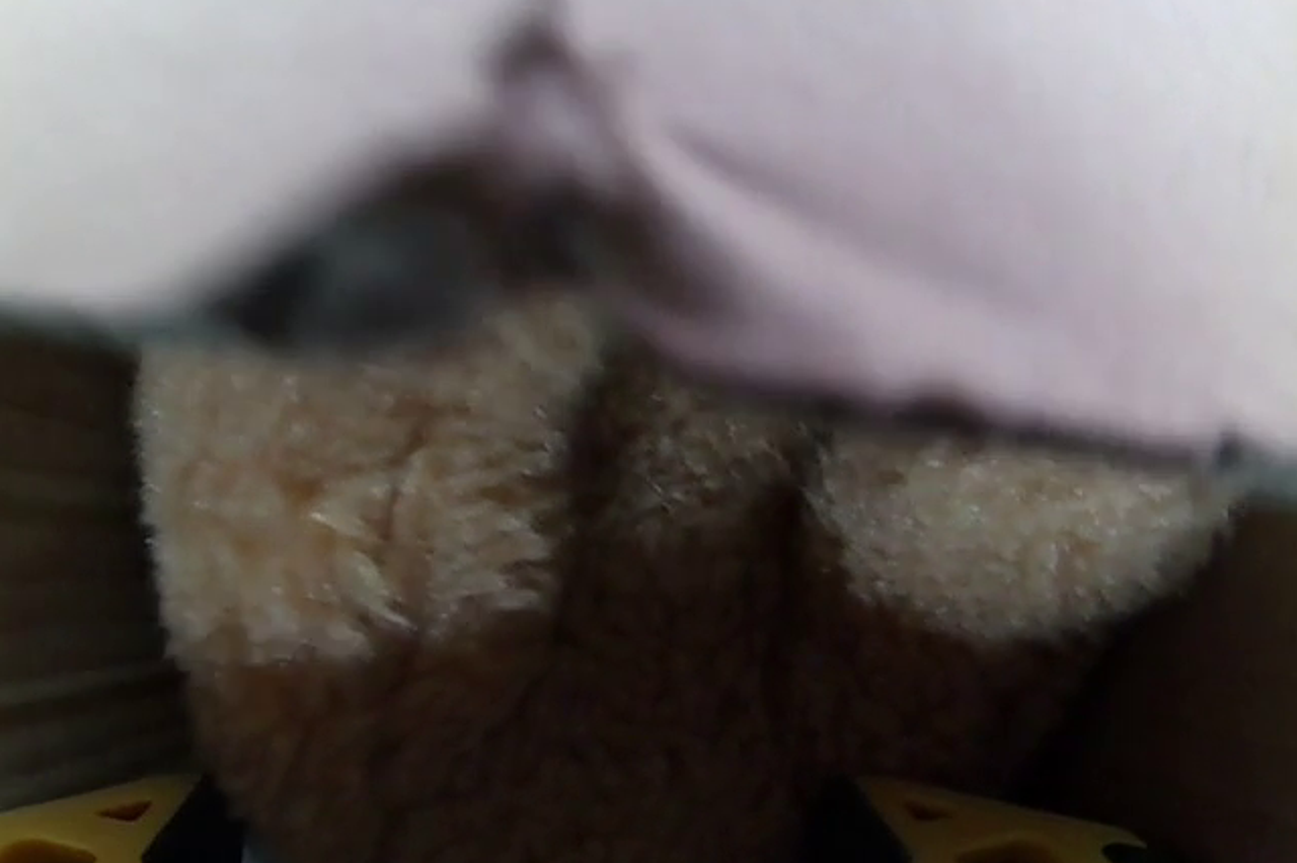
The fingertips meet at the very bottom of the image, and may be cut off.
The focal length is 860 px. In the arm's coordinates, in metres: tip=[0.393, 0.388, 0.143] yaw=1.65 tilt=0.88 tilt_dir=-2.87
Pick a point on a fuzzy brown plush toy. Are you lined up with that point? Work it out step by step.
Fuzzy brown plush toy: at (499, 631)
Spot straight below the gripper: (541, 820)
Offset right in the picture ~ 0.002 m
Offset up in the picture ~ 0.020 m
Picture right, in the arm's axes = (cos(yaw), sin(yaw)) = (cos(1.65), sin(1.65)) = (-0.079, 0.997)
Picture up, in the arm's axes = (-sin(yaw), cos(yaw)) = (-0.997, -0.079)
Move = offset right * picture right + offset up * picture up = 0.002 * (-0.079, 0.997) + 0.020 * (-0.997, -0.079) = (-0.020, 0.000) m
Goal = tip + move = (0.393, 0.388) + (-0.020, 0.000) = (0.373, 0.388) m
Distance to move = sqrt((-0.020)**2 + 0.000**2) = 0.02000 m
Lined up (within 0.02 m)? 0.02000 >= 0.02, so no
